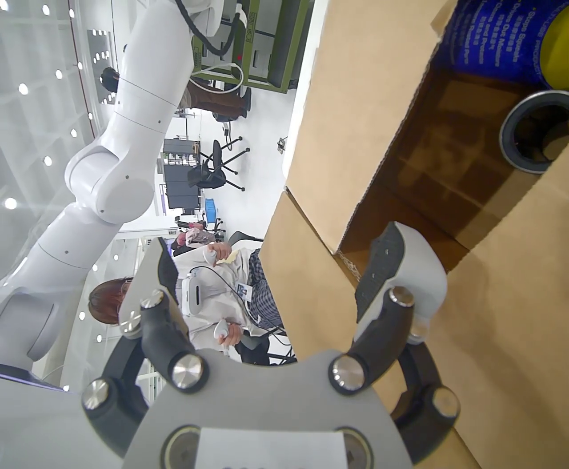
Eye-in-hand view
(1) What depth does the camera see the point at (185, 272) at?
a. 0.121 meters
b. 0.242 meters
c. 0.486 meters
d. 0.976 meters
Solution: d.
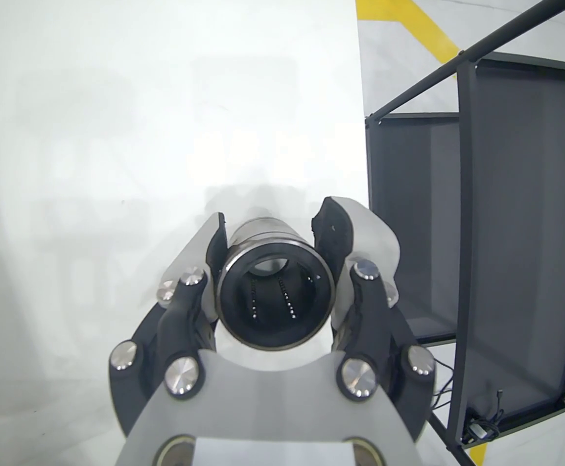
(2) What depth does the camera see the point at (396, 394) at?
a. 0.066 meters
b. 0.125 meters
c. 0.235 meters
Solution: a.
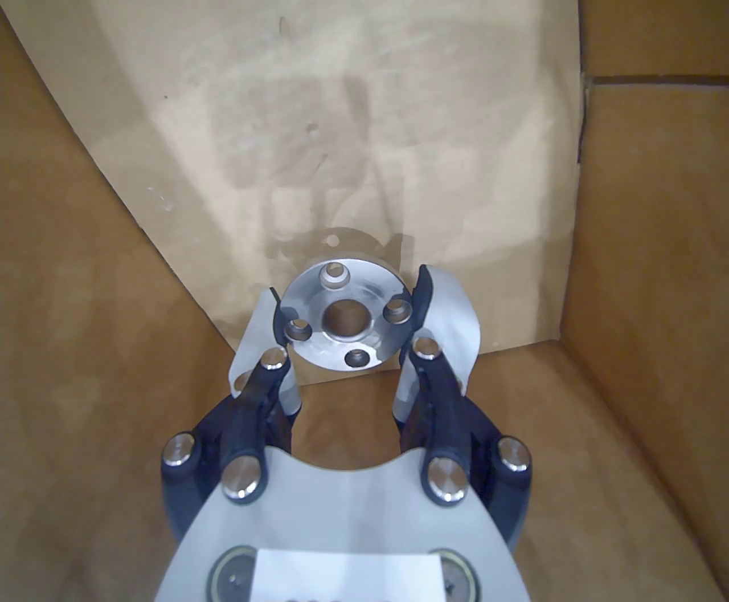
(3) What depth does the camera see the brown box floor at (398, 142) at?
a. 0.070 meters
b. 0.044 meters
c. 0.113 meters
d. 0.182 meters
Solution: c.
